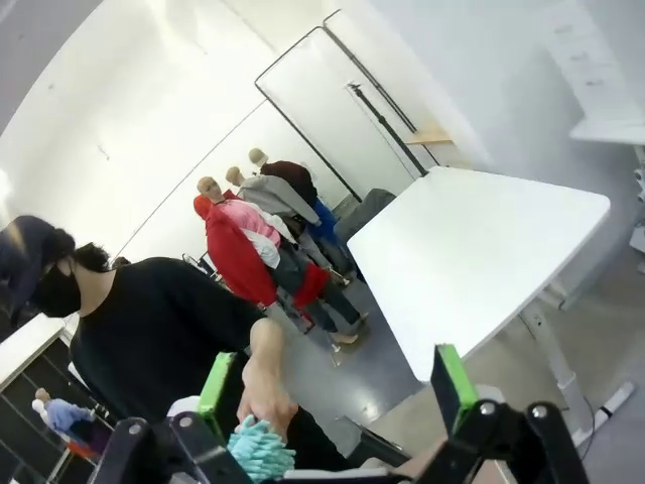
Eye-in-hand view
Tell me the distance between the surface at (602, 298) and the surface at (130, 119). (in m)
=> 5.07 metres.
Could you check which is nearer to the camera, the surface at (602, 298) or the surface at (61, 366)?
=> The surface at (602, 298).
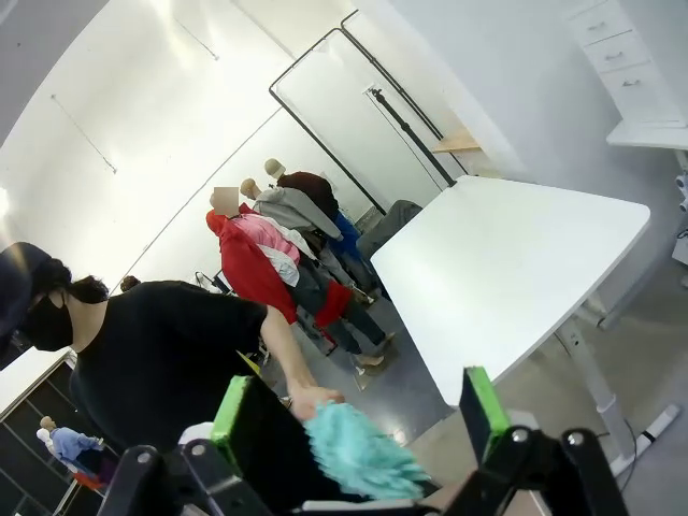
Tell me the distance between the surface at (460, 314) and the surface at (216, 62). (in m)
=> 4.25 metres.
Could you check which is nearer to the camera, the surface at (216, 62) or the surface at (474, 146)?
=> The surface at (474, 146).
